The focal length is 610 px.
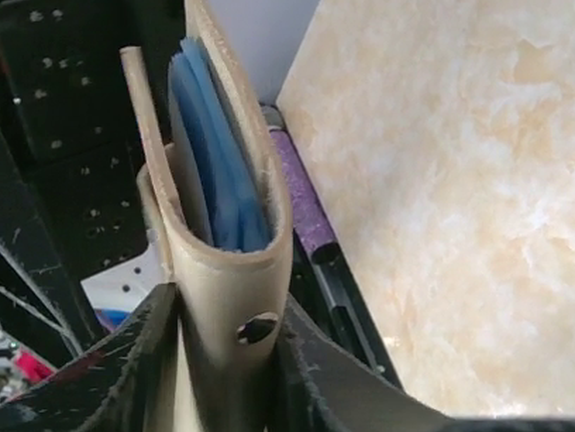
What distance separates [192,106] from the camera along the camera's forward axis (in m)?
0.116

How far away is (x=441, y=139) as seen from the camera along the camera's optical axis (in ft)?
1.598

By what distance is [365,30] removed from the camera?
1.982 ft

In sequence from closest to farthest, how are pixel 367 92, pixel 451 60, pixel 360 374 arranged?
pixel 360 374
pixel 451 60
pixel 367 92

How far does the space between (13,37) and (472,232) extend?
358 mm

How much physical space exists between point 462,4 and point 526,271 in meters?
0.214

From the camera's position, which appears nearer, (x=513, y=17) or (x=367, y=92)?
(x=513, y=17)

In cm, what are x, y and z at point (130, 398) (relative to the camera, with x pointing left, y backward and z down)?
(2.2, -8.5, 2.6)

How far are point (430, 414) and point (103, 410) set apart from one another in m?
0.040

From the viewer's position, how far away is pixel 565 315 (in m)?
0.371

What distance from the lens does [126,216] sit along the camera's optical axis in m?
0.197

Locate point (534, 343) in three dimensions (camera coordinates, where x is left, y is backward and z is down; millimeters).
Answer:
(-151, -388, 78)

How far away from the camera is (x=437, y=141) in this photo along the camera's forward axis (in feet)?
1.612

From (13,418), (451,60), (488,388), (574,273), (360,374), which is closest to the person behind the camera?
(13,418)

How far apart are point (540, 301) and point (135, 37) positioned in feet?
1.018

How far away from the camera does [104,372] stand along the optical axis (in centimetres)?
8.9

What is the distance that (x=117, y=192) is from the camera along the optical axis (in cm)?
19.1

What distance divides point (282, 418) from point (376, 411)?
0.127 feet

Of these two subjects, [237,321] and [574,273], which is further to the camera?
[574,273]

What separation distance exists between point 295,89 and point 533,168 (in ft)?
1.243

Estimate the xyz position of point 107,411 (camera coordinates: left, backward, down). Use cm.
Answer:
(2.2, -7.3, 2.4)

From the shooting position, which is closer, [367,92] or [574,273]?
[574,273]

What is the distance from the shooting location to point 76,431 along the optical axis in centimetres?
6.3
